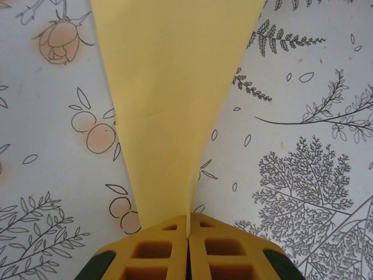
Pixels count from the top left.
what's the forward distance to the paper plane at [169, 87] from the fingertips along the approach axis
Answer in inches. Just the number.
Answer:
1.1
